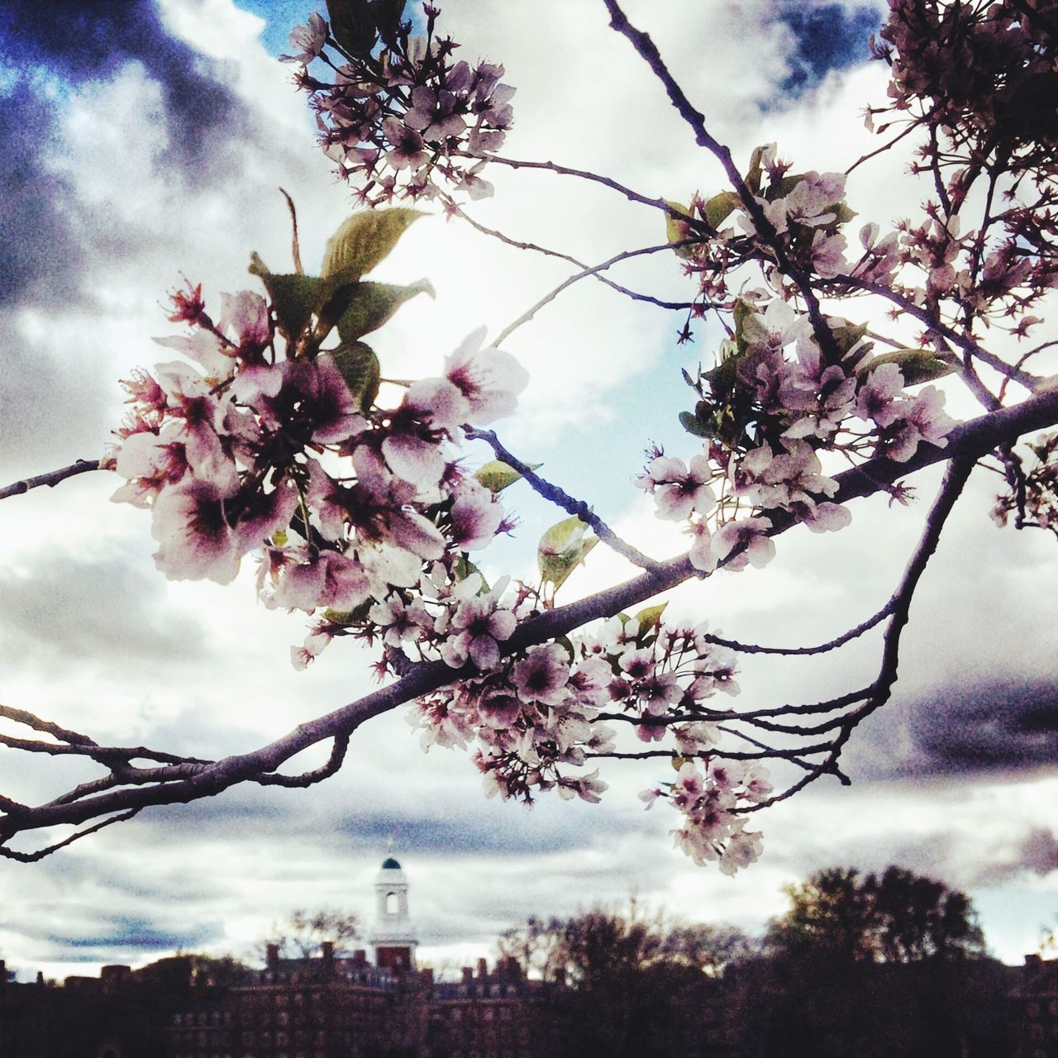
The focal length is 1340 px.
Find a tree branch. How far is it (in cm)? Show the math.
Location: (564, 502)
Opposite edges: (469, 430), (657, 567)
Size in pixels = √((657 - 469)² + (567 - 430)²) = 233 px
Real size ≈ 10.3 cm
Distance = focal length × real size / size in pixels = 1340 × 10.3 / 233 = 59.2 cm
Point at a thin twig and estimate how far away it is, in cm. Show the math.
Location: (573, 261)
Opposite edges: (456, 215), (688, 308)
Size in pixels = √((688 - 456)² + (308 - 215)²) = 250 px
Real size ≈ 13.0 cm
Distance = focal length × real size / size in pixels = 1340 × 13.0 / 250 = 69.7 cm
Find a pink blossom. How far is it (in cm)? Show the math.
Location: (486, 378)
Opposite edges: (464, 340), (506, 414)
Size in pixels = √((506 - 464)² + (414 - 340)²) = 85 px
Real size ≈ 2.9 cm
Distance = focal length × real size / size in pixels = 1340 × 2.9 / 85 = 45.7 cm
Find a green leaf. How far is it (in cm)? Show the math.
Location: (914, 364)
Opposite edges: (857, 367), (959, 365)
Size in pixels = √((959 - 857)² + (367 - 365)²) = 102 px
Real size ≈ 4.6 cm
Distance = focal length × real size / size in pixels = 1340 × 4.6 / 102 = 60.4 cm
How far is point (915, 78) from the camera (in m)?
0.83
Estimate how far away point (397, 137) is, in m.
0.77
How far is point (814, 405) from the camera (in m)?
0.59
